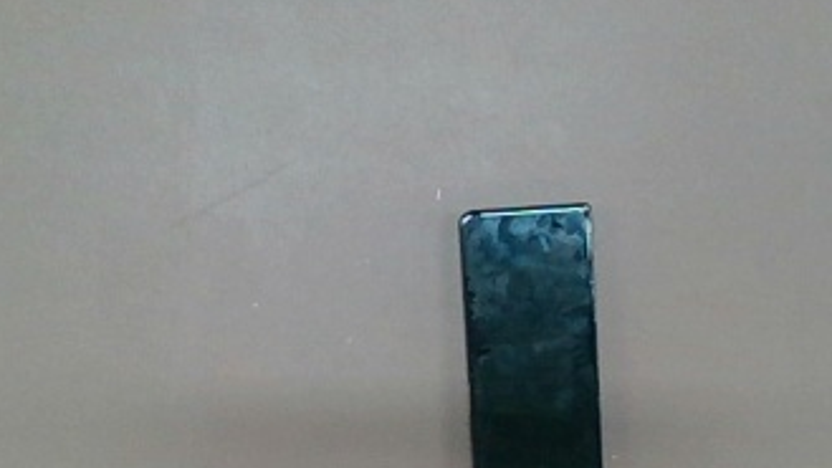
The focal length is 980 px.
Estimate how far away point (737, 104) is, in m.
0.531
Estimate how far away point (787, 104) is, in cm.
53.1
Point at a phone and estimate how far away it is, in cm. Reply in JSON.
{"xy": [527, 256], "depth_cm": 53.6}
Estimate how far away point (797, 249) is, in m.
0.539
